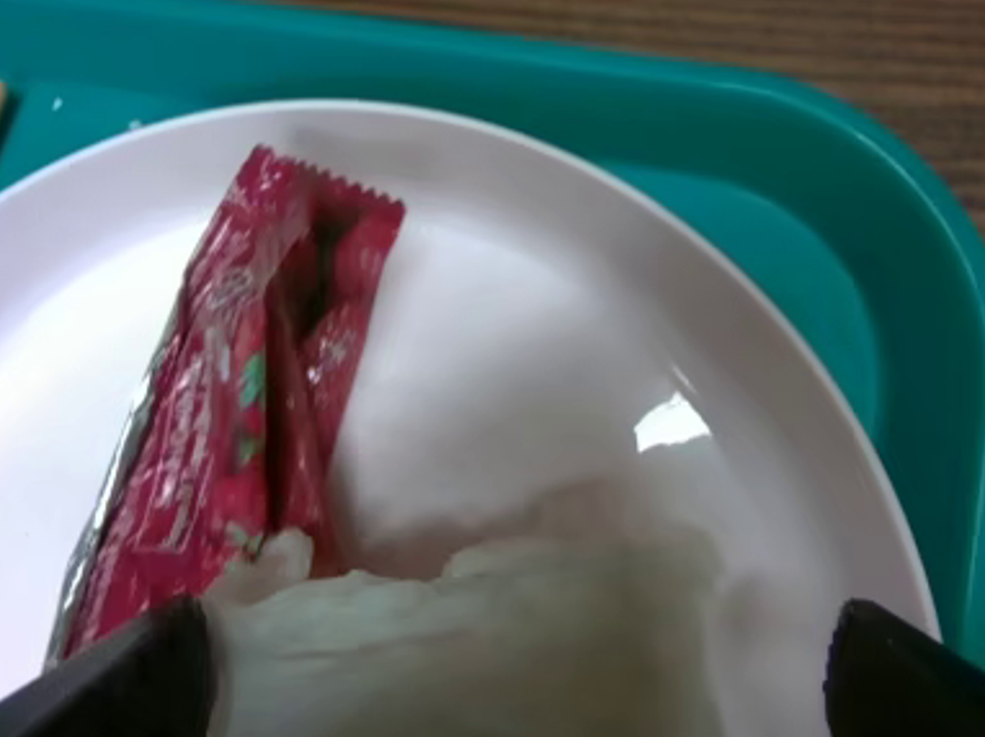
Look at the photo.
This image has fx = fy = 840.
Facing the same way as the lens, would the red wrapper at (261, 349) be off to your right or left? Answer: left
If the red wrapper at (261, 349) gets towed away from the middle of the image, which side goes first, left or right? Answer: left
